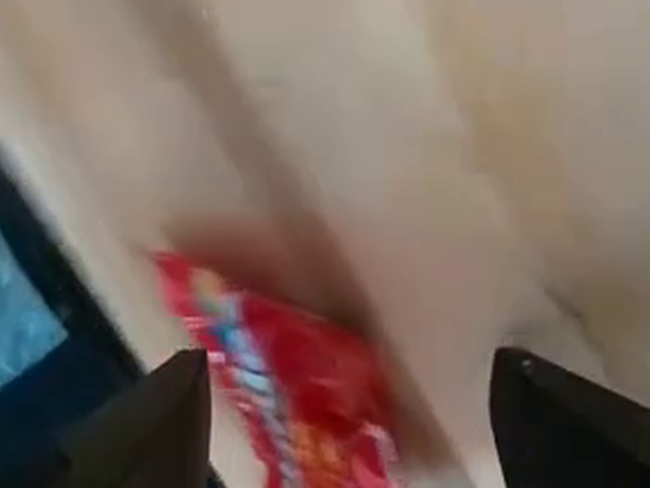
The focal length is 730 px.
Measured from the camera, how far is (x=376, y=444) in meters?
0.13

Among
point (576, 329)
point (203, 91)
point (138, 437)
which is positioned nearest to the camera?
point (138, 437)

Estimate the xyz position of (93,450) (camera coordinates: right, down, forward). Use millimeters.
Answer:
(-23, 20, 70)

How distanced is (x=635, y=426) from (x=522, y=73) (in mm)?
42

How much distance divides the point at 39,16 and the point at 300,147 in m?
0.07

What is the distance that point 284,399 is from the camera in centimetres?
12.7

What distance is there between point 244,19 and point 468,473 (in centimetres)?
8.7

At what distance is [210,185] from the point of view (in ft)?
0.44

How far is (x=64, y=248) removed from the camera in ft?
0.62

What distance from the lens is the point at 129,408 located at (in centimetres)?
8.2

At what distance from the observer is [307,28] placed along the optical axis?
0.334 feet

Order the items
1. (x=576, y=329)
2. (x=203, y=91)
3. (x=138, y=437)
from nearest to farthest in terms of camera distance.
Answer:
1. (x=138, y=437)
2. (x=576, y=329)
3. (x=203, y=91)

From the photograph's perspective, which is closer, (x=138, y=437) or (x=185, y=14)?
(x=138, y=437)

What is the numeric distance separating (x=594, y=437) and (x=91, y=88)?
11.1 centimetres

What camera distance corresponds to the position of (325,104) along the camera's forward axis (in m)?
0.11

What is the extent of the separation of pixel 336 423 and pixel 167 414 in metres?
0.05

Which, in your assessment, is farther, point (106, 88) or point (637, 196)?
point (106, 88)

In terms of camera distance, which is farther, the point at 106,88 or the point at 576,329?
the point at 106,88

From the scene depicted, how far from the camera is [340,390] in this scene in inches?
4.97

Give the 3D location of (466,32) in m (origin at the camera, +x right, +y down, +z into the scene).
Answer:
(0.017, -0.025, 0.088)

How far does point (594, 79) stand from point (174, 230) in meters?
0.09

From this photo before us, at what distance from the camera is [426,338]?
12.0 centimetres

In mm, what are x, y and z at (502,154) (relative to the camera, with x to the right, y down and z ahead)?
(22, -11, 93)
